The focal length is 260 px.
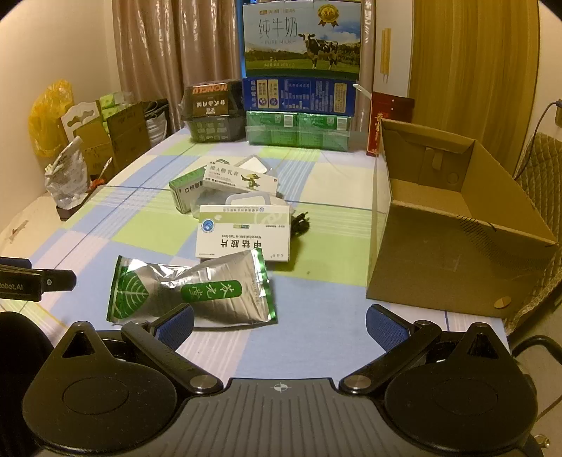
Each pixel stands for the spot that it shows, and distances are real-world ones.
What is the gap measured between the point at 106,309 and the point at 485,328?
370 millimetres

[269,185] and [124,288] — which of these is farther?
[269,185]

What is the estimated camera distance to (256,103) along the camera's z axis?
1.929ft

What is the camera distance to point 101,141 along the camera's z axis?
1212 mm

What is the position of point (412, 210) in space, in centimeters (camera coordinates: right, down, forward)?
(12.4, -2.9, 22.0)

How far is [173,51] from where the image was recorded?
1259 millimetres

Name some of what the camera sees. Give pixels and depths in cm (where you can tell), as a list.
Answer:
- empty cardboard box (456, 225): 21.5 cm
- dark lidded container (214, 111): 61.9 cm
- white ointment box (240, 178): 44.0 cm
- quilted chair (541, 172)
- white tablet box (244, 234): 35.7 cm
- green box (184, 192): 41.5 cm

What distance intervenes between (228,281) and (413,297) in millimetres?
228

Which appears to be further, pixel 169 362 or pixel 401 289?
pixel 401 289

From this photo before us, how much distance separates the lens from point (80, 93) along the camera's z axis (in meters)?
1.32

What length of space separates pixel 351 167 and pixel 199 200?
0.35m

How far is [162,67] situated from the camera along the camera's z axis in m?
1.33

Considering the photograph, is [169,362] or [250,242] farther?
[250,242]

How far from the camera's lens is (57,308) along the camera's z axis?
277 millimetres

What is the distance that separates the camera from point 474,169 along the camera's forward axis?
0.43 meters

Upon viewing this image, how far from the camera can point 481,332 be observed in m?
0.07

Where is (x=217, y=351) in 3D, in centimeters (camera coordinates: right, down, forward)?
(-6.9, 12.6, 27.7)

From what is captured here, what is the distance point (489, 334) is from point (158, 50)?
195.9 cm
